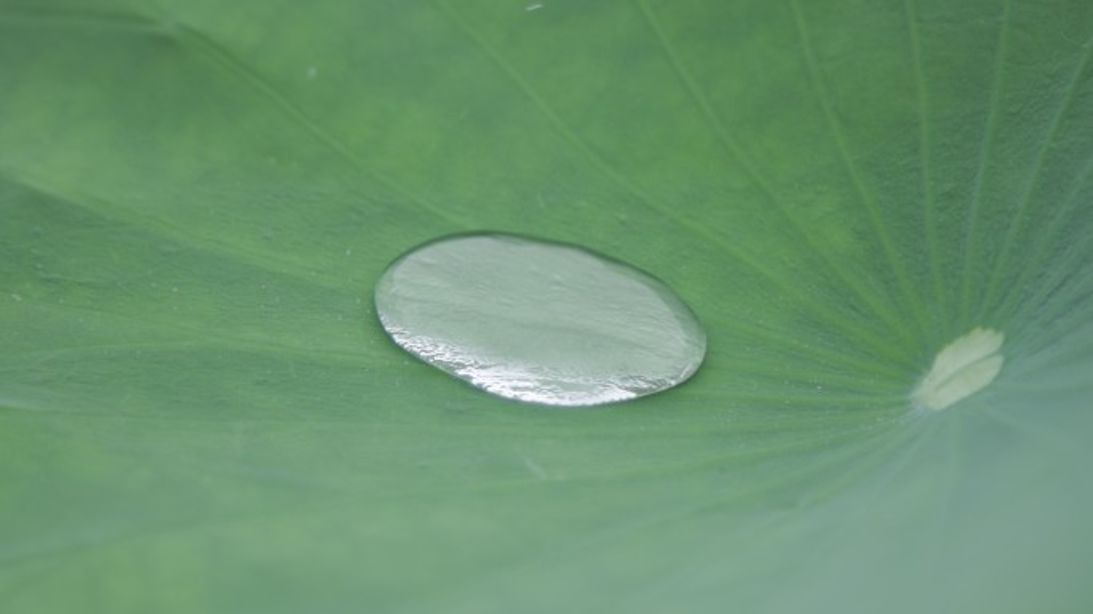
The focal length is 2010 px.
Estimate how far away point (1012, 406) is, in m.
0.231
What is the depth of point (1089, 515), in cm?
20.8
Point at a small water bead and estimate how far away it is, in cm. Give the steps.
Location: (539, 320)
Endpoints: (376, 288), (705, 352)
Apparent size = √((705 − 376)² + (352 − 288)²) = 335 px
Real size ≈ 4.3 cm
Distance from the camera = focal length × real size ÷ apparent size = 2010 × 4.3 ÷ 335 = 25.8 cm
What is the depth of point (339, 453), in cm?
23.8
